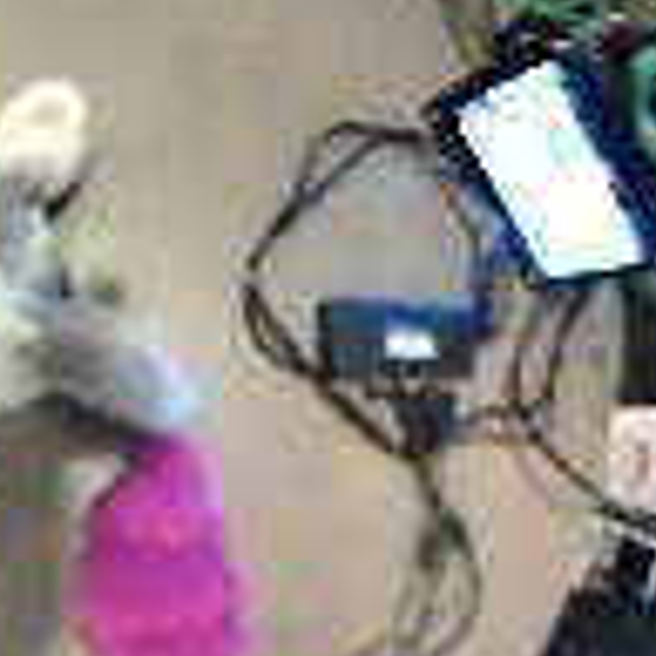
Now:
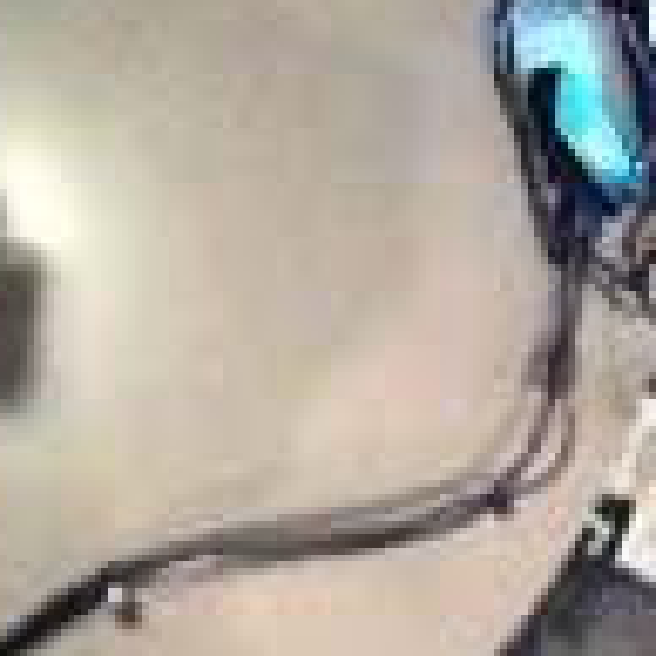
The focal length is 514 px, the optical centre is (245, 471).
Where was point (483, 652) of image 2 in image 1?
out of view
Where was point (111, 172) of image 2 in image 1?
out of view
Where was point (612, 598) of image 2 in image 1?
out of view
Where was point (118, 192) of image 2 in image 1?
out of view
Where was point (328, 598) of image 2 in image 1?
out of view
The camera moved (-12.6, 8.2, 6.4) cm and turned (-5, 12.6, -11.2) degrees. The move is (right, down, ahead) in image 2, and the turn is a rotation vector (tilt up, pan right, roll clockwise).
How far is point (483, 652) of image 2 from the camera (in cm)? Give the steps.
Same point in image 1: out of view, so can't triangulate
Depth ≈ 31.4 cm
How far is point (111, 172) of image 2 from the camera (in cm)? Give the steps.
Same point in image 1: out of view, so can't triangulate
Depth ≈ 10.9 cm
